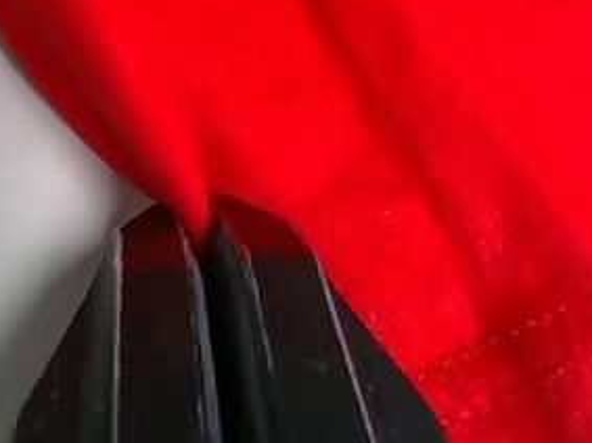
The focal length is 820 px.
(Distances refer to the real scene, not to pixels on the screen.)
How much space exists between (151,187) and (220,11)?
0.03m

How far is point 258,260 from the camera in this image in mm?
78

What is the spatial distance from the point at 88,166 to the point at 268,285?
0.109ft

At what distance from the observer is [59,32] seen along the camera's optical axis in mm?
93

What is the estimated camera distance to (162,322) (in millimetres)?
69

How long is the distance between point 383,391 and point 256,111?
44 mm

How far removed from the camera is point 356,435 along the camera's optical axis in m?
0.06

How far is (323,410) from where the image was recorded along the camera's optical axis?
0.07 m

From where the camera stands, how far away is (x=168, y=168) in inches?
3.65

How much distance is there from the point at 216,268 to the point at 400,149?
3.5cm

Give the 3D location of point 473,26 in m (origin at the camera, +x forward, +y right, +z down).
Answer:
(0.114, 0.024, -0.026)

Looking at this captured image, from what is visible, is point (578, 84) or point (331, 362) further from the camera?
point (578, 84)

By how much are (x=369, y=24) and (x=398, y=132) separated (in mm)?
15

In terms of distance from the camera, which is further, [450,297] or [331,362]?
[450,297]

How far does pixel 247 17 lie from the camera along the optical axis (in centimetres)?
10.4

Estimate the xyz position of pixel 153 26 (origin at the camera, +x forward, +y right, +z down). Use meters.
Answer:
(0.097, -0.017, -0.024)

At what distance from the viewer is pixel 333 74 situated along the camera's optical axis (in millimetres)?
106

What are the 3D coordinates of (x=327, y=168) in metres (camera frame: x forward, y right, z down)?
(0.103, 0.004, -0.007)

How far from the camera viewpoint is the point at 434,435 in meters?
0.07

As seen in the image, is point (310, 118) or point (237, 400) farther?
point (310, 118)

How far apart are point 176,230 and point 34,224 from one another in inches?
0.79
